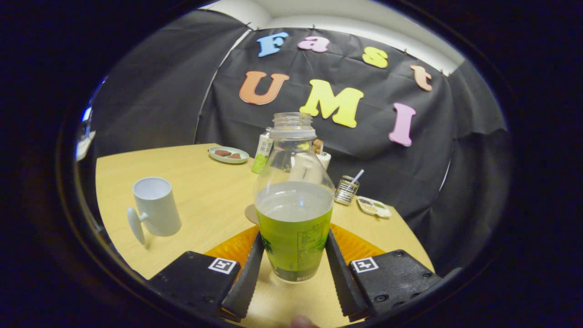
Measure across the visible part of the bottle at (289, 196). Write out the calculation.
Actual span ≈ 5.7 cm
Opposite edges: (254, 193), (332, 201)
Apparent span = √((332 - 254)² + (201 - 193)²) = 78 px
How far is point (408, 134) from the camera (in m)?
0.606
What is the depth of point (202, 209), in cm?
25.4
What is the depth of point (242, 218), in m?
0.277
